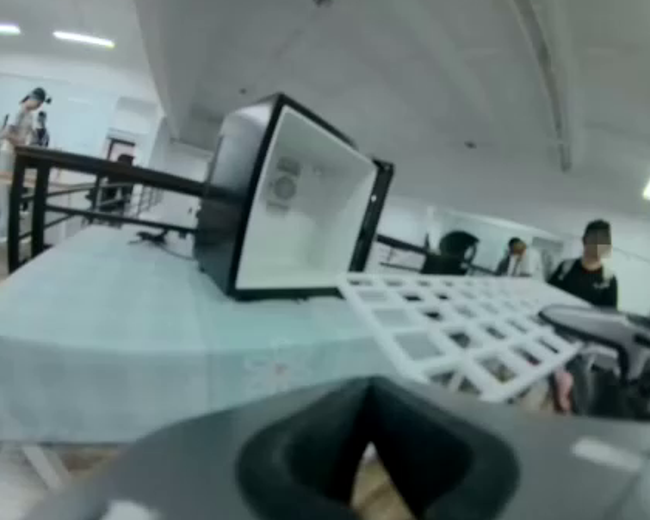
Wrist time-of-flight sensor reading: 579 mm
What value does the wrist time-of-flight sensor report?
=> 579 mm
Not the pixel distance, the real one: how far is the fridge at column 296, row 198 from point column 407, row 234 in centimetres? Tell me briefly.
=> Somewhere around 471.5 cm.
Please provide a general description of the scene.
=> An open, dark-edged box-like appliance with a white interior rests on a cloth-covered table, with a white lattice panel beside it. Several people and dark railings are visible in the background of a bright indoor room. Part of a grey gripper fills the foreground.
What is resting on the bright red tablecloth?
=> The tablecloth is pale blue-green, not red; an open box-like appliance rests on it.
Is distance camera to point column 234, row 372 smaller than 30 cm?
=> No.
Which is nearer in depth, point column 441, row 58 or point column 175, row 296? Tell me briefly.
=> The nearer one is point column 175, row 296.
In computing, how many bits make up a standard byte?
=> Eight bits
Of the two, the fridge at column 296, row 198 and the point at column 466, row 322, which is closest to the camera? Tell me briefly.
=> The point at column 466, row 322 is closer.
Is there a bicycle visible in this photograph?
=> No, there is no bicycle visible in the photograph.
